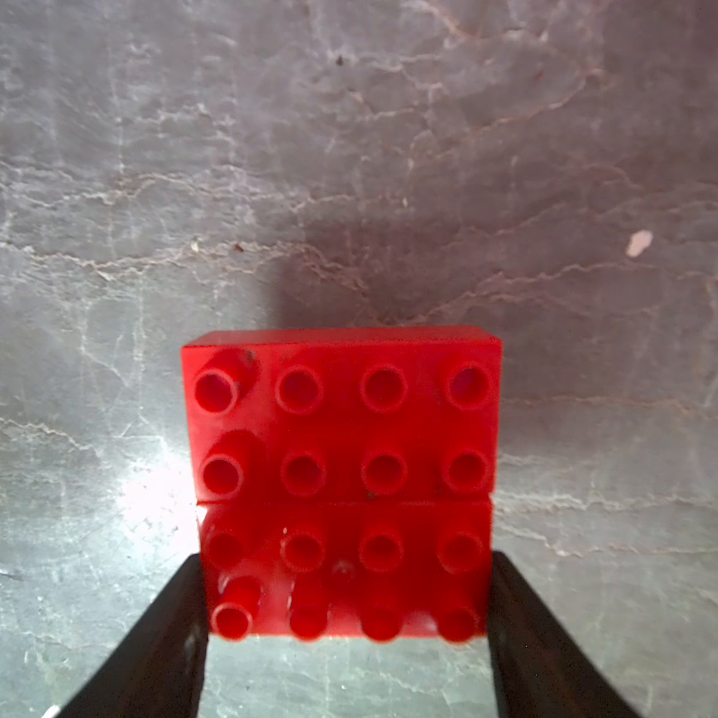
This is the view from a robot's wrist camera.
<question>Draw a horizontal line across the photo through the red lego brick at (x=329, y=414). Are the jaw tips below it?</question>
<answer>yes</answer>
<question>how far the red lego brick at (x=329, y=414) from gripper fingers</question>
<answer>42 mm</answer>
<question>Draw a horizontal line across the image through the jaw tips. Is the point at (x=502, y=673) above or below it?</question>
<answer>below</answer>
